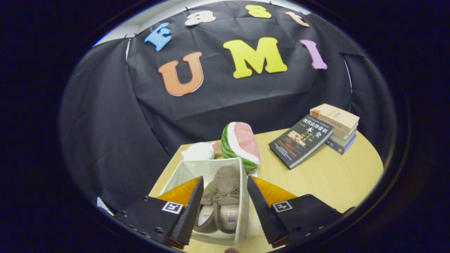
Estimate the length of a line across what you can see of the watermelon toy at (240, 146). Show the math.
Real size: about 14.1 cm
Opposite edges: (222, 153), (256, 142)
Apparent size = sqrt((256 - 222)^2 + (153 - 142)^2) = 36 px
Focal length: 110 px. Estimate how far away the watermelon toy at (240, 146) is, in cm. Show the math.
Distance = focal length * real size / apparent size = 110 * 14.1 / 36 = 43.1 cm
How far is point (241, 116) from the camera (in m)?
0.70
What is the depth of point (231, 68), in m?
0.58
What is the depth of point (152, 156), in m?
0.70
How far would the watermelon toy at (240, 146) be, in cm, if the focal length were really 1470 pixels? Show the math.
Distance = focal length * real size / apparent size = 1470 * 14.1 / 36 = 575.8 cm
